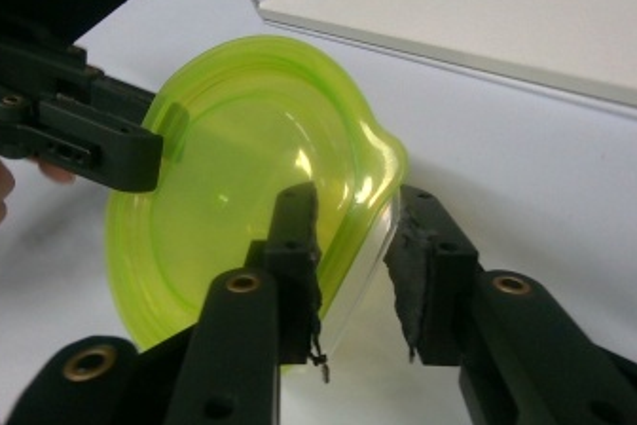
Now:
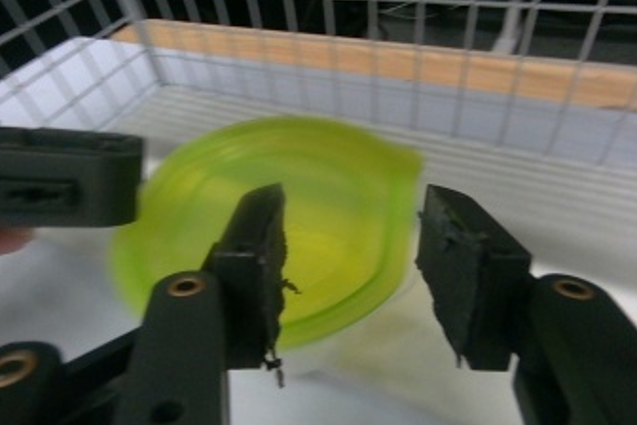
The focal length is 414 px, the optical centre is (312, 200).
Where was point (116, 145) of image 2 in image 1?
moved
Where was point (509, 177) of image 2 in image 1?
out of view
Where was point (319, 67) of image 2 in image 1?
out of view
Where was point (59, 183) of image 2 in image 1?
moved
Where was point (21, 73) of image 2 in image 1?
out of view
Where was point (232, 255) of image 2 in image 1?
on the gripper
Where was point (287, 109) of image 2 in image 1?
out of view
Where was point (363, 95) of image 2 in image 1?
out of view
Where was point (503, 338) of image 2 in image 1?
on the gripper
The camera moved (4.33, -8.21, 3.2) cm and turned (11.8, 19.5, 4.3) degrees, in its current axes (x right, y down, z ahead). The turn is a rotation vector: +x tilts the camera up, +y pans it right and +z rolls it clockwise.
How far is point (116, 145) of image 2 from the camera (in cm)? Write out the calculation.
Match in image 1: it moved, so can't triangulate
Depth by eye ≈ 14.9 cm
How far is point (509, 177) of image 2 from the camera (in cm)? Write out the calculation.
Match in image 1: out of view, so can't triangulate
Depth by eye ≈ 22.1 cm
